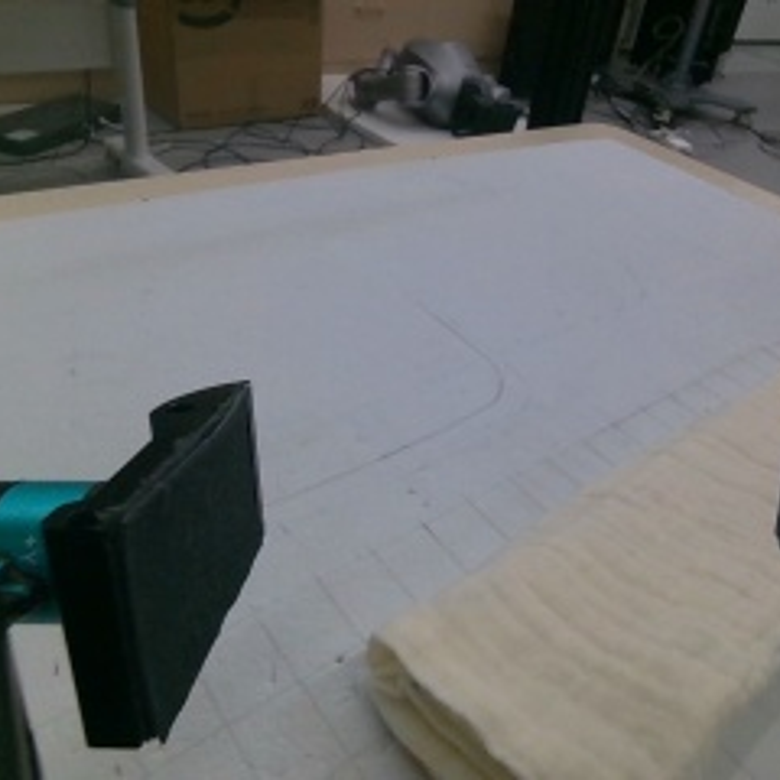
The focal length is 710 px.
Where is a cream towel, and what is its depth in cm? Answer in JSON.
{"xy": [580, 667], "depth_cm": 16.9}
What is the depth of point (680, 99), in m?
3.25
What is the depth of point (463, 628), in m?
0.17
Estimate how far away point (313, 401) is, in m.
0.27
